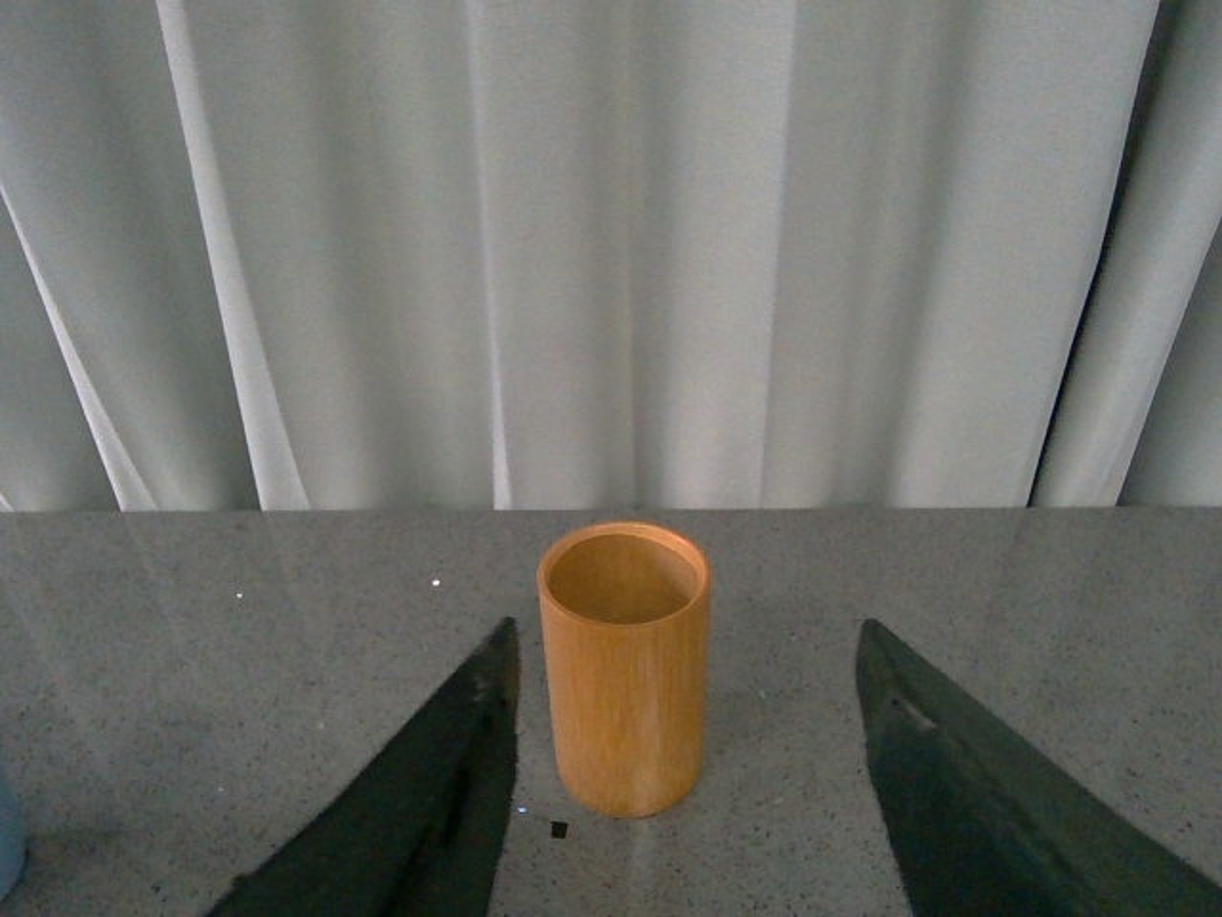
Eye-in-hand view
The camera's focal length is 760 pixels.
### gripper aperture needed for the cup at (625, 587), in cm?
Something like 7.5 cm.

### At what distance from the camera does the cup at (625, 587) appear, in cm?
I'd say 41.1 cm.

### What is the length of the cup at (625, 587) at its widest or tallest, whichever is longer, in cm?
Around 15.1 cm, longest side.

